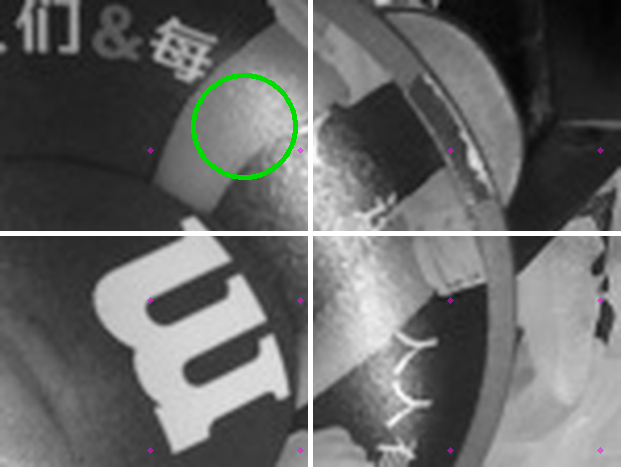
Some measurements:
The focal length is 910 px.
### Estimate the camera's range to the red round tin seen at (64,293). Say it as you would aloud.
seven centimetres

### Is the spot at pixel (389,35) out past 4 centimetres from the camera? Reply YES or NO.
YES

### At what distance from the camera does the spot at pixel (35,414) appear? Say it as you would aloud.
seven centimetres

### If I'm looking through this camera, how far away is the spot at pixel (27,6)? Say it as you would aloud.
six centimetres

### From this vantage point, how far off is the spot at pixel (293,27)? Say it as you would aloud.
six centimetres

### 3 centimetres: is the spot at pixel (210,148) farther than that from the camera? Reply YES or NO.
YES

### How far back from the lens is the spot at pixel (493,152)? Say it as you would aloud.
seven centimetres

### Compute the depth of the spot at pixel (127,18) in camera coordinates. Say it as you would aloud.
six centimetres

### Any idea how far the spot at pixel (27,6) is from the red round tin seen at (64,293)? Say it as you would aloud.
two centimetres

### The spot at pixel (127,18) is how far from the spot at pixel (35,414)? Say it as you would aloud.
three centimetres

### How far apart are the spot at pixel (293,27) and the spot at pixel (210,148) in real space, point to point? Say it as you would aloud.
one centimetre

